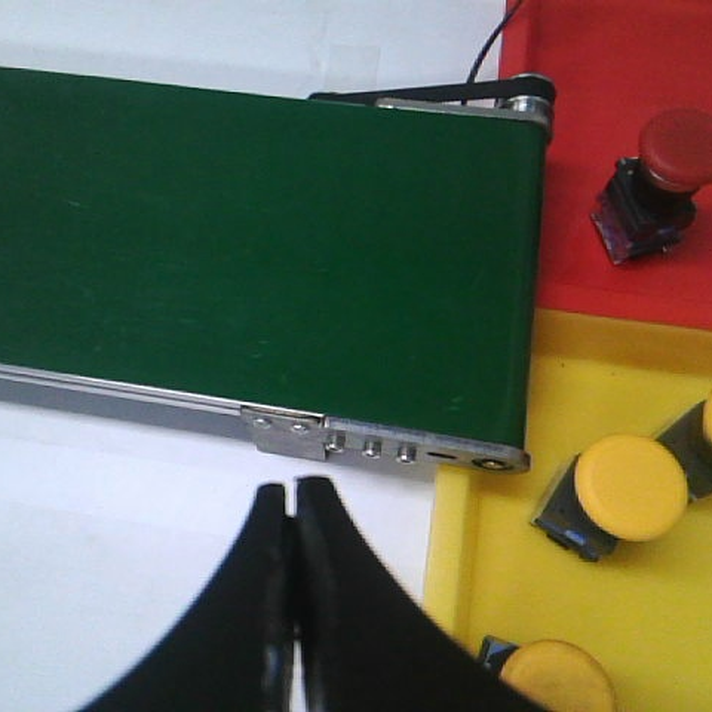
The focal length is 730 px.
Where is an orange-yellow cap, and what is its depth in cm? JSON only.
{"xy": [549, 671], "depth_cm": 24.2}
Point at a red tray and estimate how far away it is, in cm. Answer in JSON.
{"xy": [625, 60], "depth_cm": 41.8}
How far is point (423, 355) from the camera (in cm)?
29.3
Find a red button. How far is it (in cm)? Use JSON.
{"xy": [687, 147], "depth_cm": 30.9}
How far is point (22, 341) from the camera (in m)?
0.308
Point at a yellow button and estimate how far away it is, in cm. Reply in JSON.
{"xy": [631, 488], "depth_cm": 26.2}
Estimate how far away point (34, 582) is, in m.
0.341
